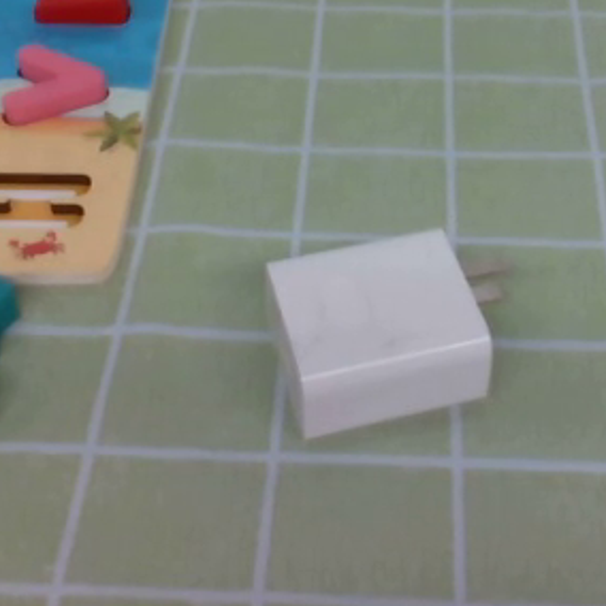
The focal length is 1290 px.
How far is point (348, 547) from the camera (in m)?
0.33
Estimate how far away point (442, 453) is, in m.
0.35
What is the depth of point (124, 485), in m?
0.34
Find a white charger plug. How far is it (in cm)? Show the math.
Position in the image: (380, 333)
Opposite edges: (283, 352), (479, 306)
Span in pixels = sqrt((479 - 283)**2 + (352 - 306)**2) = 201 px
Physical span ~ 5.4 cm
Distance from the camera = focal length * physical span / span in pixels = 1290 * 5.4 / 201 = 34.7 cm
